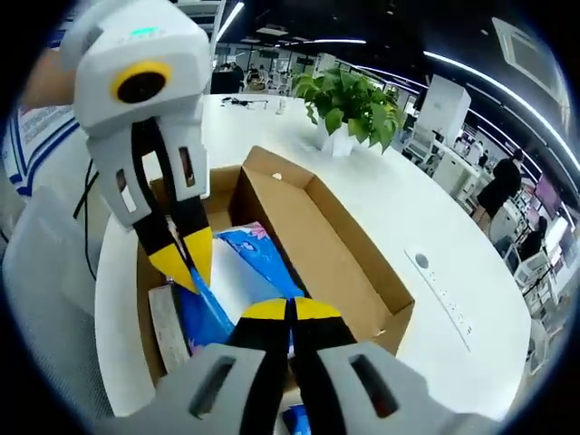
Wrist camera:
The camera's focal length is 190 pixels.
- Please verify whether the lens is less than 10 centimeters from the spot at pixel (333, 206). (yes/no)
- No.
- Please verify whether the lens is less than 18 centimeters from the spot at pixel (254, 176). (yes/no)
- No.
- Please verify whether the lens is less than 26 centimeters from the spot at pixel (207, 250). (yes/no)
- Yes.
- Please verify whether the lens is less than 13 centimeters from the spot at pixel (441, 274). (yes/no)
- No.
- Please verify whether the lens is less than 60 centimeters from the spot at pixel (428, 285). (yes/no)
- Yes.
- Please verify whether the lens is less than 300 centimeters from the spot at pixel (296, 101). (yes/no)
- Yes.
